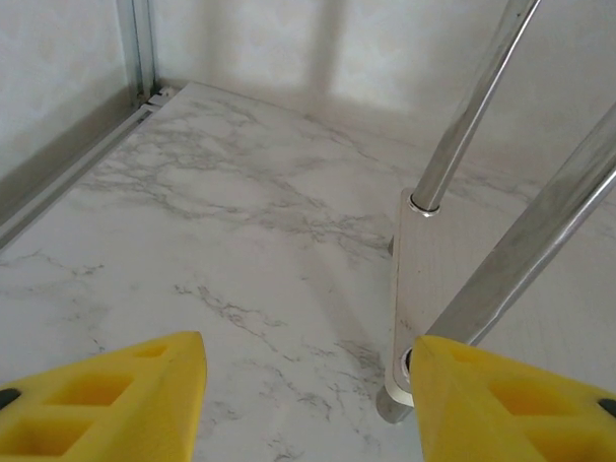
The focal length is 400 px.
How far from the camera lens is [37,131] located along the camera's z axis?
0.42 metres

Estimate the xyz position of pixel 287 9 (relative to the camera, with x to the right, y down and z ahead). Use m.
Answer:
(-0.024, -0.264, 0.471)

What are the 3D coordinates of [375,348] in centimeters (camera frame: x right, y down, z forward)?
(5.5, 9.6, 32.3)

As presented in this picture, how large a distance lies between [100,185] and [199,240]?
0.12m

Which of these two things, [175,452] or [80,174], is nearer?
[175,452]

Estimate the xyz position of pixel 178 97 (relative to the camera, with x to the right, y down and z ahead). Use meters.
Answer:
(-0.175, -0.179, 0.531)

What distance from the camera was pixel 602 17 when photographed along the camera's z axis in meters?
0.40

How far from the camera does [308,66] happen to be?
513mm

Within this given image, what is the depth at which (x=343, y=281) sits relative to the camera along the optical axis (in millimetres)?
365

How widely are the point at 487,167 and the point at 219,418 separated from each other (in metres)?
0.47

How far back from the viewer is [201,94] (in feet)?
1.79

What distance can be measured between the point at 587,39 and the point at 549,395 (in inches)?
19.28

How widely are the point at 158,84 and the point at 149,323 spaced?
0.41 metres

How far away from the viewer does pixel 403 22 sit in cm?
45.0

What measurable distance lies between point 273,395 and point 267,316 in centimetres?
6.5

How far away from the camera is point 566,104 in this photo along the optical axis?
18.30 inches

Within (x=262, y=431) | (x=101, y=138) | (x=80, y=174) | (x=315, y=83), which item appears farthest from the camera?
(x=315, y=83)

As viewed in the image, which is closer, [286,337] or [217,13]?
[286,337]

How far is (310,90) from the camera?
21.04 inches

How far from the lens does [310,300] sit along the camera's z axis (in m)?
0.34

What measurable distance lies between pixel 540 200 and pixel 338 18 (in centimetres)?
39.0

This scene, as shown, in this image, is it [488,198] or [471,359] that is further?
[488,198]

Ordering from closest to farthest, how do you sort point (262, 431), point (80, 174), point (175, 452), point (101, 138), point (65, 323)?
point (175, 452) → point (262, 431) → point (65, 323) → point (80, 174) → point (101, 138)
